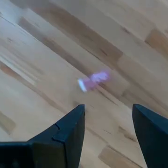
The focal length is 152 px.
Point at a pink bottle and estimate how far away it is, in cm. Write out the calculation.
Location: (94, 80)
Edges: (79, 86), (108, 75)
Apparent size = √((108 − 79)² + (86 − 75)²) = 31 px
Actual size ≈ 6.6 cm
Distance = focal length × actual size / apparent size = 152 × 6.6 / 31 = 32.4 cm
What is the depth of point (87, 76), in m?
0.327
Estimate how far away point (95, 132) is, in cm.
33.3
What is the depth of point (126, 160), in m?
0.334
